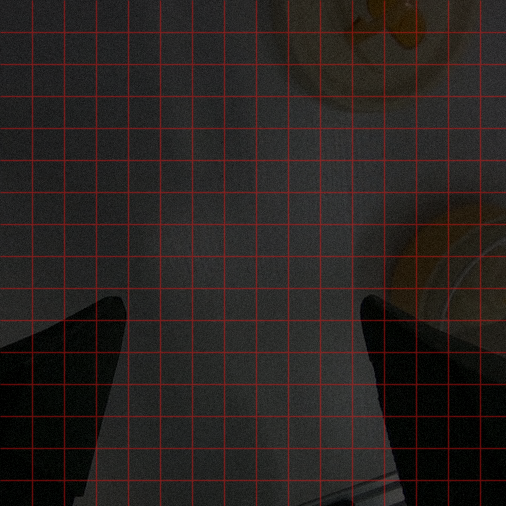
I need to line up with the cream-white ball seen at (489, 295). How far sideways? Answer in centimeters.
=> right by 16.2 centimeters
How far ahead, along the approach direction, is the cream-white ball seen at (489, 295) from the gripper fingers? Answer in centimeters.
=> 6.9 centimeters
